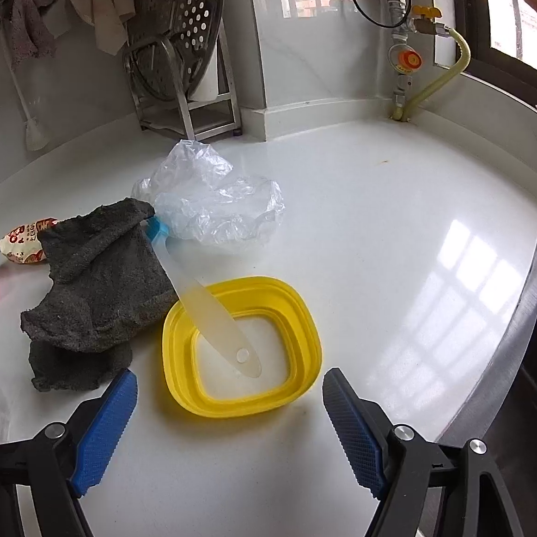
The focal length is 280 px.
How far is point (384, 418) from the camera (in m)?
0.078
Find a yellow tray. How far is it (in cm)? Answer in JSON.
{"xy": [304, 346], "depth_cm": 13.2}
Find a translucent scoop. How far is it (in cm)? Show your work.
Pixel: (215, 314)
Edge pixels: (185, 311), (211, 294)
Apparent size = sqrt((211 - 185)**2 + (311 - 294)**2) = 31 px
Real size ~ 1.6 cm
Depth = focal length * real size / apparent size = 280 * 1.6 / 31 = 14.5 cm
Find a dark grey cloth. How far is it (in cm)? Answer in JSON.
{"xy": [94, 286], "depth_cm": 14.9}
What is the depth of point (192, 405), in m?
0.120
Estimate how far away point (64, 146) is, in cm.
39.0
